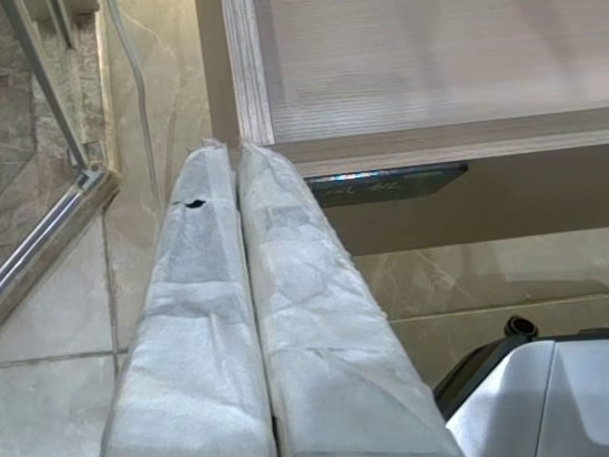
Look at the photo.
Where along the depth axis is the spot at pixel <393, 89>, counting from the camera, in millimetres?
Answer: Roughly 502 mm.
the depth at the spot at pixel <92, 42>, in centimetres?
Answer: Roughly 70.4 cm.
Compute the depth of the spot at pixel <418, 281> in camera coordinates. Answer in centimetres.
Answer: Roughly 73.3 cm.
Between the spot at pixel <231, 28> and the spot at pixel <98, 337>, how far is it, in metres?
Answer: Roughly 0.404 m.
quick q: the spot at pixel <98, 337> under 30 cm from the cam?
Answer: No.
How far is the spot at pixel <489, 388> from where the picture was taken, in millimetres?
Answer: Roughly 482 mm.
